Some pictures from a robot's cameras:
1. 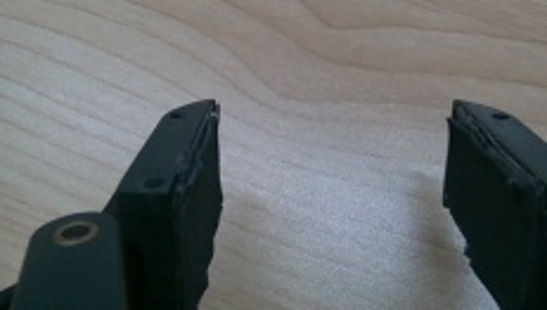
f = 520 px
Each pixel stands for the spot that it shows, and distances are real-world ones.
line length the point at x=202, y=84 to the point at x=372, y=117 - 4.6 cm.
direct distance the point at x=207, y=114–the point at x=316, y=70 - 5.3 cm.
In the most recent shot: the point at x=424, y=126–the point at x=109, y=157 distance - 8.0 cm.
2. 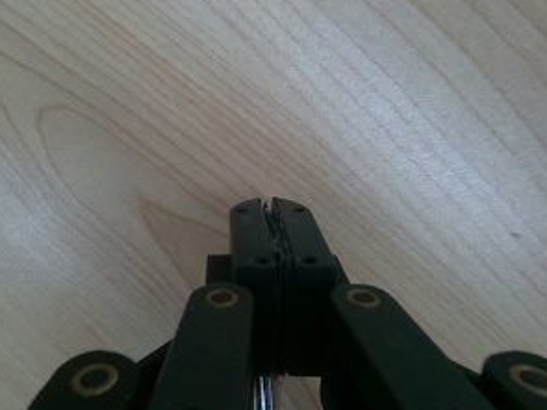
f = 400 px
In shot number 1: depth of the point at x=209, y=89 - 13.8 cm.
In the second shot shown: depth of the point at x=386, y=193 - 12.0 cm.
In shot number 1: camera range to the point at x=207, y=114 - 9.2 cm.
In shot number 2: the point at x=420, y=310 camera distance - 12.3 cm.
